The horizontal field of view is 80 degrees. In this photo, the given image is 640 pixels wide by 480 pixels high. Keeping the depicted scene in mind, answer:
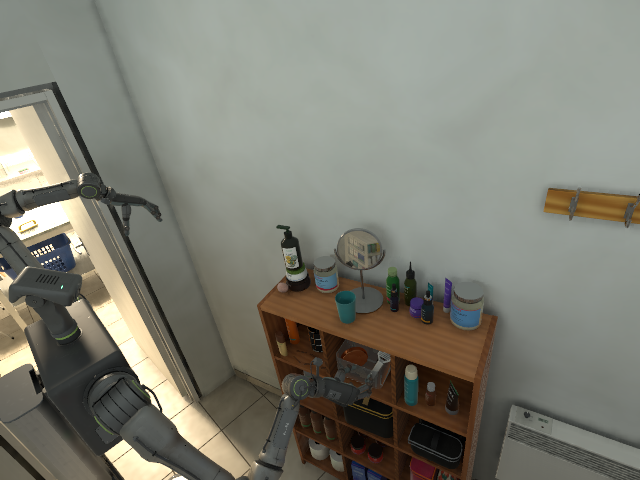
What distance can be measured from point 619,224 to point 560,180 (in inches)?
7.34

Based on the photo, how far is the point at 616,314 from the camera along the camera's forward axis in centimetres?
112.2

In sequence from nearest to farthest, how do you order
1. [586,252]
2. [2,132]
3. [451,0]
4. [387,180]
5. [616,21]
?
[616,21]
[451,0]
[586,252]
[387,180]
[2,132]

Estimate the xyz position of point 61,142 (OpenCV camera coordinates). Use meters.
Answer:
(-1.150, -0.434, 1.694)

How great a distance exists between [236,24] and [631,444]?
6.495 ft

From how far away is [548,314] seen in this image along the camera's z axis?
1234 millimetres

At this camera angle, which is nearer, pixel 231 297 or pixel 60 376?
pixel 60 376

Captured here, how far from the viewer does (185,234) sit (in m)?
2.102

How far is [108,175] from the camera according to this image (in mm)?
1766

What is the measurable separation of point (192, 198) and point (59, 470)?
3.890 ft

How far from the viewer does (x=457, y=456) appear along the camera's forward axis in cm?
141.0

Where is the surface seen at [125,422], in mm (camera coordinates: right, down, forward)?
(-480, 451, 940)

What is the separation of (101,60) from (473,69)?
1495 millimetres

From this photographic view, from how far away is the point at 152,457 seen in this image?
94.4 centimetres

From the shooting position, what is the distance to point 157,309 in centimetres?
227.7

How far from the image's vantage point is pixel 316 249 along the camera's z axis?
163.0 centimetres

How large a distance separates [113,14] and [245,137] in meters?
0.723

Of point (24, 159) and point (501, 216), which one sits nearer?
point (501, 216)

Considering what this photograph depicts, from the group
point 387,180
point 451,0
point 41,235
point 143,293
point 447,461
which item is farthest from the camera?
point 41,235

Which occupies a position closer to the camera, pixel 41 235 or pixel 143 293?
pixel 143 293

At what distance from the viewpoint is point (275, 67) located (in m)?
1.269

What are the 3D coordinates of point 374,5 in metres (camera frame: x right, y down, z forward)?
(0.146, -0.627, 1.019)

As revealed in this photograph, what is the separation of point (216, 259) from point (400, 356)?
1.206m
